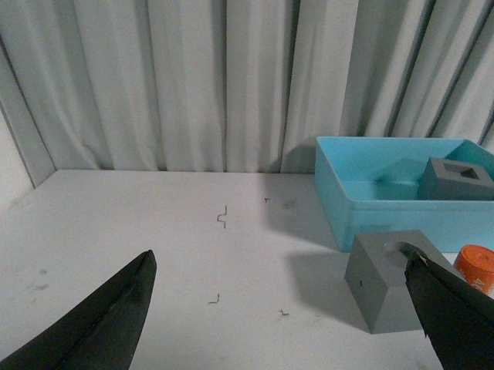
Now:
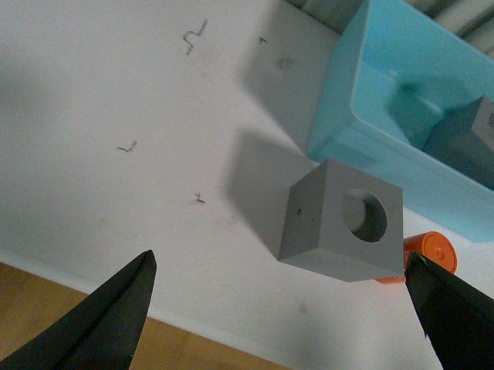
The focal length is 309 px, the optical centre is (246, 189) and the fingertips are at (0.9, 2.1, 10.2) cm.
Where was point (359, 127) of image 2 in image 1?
[362, 206]
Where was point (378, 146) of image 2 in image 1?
[384, 213]
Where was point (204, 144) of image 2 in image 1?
[266, 276]
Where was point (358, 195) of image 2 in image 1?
[392, 248]
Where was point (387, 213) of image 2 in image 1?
[421, 247]
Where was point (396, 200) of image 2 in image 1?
[421, 237]
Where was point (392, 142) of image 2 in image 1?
[391, 204]
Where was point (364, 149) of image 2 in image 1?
[376, 221]
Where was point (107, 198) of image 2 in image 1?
[217, 340]
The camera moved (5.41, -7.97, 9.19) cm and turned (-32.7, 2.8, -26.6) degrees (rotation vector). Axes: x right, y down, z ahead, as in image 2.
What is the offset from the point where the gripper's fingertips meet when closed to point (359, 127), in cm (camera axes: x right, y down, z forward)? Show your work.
In image 1: (362, 206)
Lens distortion: small
Without the rotation = (362, 206) rotated by (32.7, -2.8, 26.6) degrees = (376, 78)
Shift in y = 78 - 127 = -49 px
Pixels from centre = 78 - 189 = -111 px
Depth = (focal length * move down - pixels from centre * move ahead) / shift = (309 * (-7.97) - (-111) * 9.19) / (-49) = (-2462.73 - (-1020.09)) / (-49) = -1442.64 / (-49) = 29.4 cm
Right of the camera = (x - centre x) * depth / focal length = (359 - 246) * 29.4 / 309 = 10.8 cm
Down from the camera = (y - centre y) * depth / focal length = (127 - 189) * 29.4 / 309 = -5.9 cm
From the fingertips = (right, down, depth) - fingertips = (10.8, -5.9, 29.4) - (0.9, 2.1, 10.2) = (9.9, -8.0, 19.2) cm
Would the fingertips close on that exact spot? no
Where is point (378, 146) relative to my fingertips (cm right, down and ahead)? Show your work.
In image 1: (384, 213)
Lens distortion: small
Without the rotation = (384, 213) rotated by (32.7, -2.8, 26.6) degrees = (390, 95)
Shift in y = 95 - 146 = -51 px
Pixels from centre = 95 - 189 = -94 px
Depth = (focal length * move down - pixels from centre * move ahead) / shift = (309 * (-7.97) - (-94) * 9.19) / (-51) = (-2462.73 - (-863.86)) / (-51) = -1598.87 / (-51) = 31.4 cm
Right of the camera = (x - centre x) * depth / focal length = (378 - 246) * 31.4 / 309 = 13.4 cm
Down from the camera = (y - centre y) * depth / focal length = (146 - 189) * 31.4 / 309 = -4.4 cm
From the fingertips = (right, down, depth) - fingertips = (13.4, -4.4, 31.4) - (0.9, 2.1, 10.2) = (12.5, -6.5, 21.2) cm
Would the fingertips close on that exact spot? no
